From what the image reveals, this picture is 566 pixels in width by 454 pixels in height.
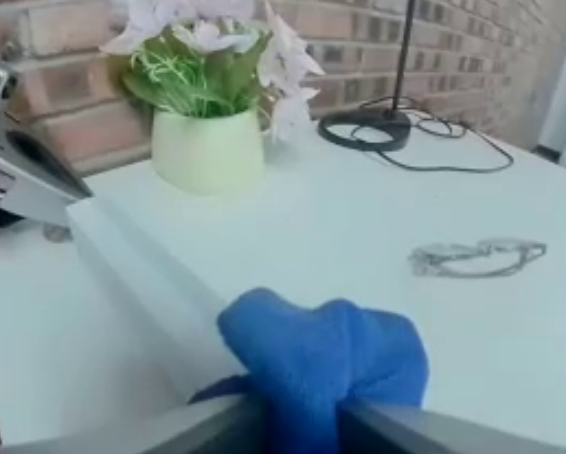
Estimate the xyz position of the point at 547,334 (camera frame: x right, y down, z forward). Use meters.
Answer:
(0.195, 0.081, 0.195)

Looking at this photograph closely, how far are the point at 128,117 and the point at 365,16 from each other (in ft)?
1.48

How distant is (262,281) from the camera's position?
23.6 centimetres

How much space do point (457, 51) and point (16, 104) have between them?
1028 mm

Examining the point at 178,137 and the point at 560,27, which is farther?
the point at 560,27

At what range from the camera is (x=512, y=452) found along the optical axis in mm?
54

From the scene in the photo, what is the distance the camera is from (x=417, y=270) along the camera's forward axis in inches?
9.93

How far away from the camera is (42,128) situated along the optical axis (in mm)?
303

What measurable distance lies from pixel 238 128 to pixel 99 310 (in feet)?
0.67

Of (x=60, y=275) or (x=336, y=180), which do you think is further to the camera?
(x=336, y=180)

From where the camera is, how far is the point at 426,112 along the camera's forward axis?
671mm

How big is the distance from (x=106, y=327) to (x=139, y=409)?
63 mm

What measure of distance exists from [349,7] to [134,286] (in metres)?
0.56

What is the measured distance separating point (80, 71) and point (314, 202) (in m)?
0.29

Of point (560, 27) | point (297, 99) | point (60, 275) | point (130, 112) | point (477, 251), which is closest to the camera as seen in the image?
point (60, 275)

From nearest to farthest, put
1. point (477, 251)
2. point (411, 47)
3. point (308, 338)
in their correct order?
point (308, 338)
point (477, 251)
point (411, 47)

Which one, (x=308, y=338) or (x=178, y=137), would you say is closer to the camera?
(x=308, y=338)

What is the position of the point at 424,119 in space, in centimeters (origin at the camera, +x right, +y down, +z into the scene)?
(29.1, -22.4, 62.7)

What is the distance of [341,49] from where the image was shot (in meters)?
0.53

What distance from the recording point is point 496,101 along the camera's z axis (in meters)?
1.28

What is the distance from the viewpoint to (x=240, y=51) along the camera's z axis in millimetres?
289

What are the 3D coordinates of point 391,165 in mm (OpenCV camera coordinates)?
(146, -83, 425)

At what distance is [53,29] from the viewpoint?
26.4 centimetres
